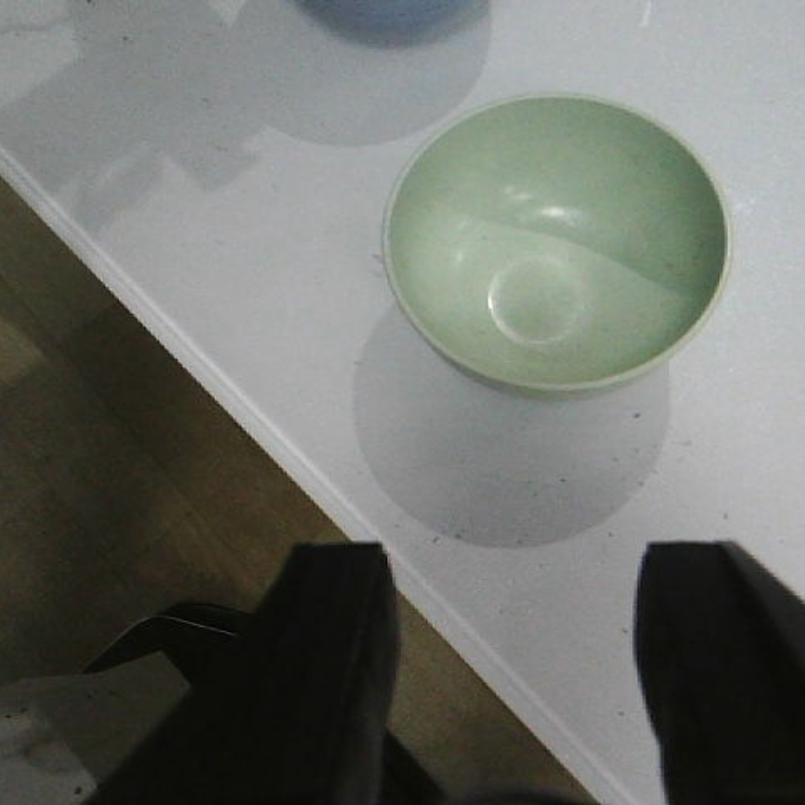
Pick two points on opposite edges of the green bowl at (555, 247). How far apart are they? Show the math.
Real size ≈ 12.8 cm
Edges: (384, 244), (727, 244)
Size in the image = 727 − 384 = 343 px
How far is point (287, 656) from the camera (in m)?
0.087
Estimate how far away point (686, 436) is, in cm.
34.8
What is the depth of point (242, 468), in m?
1.176
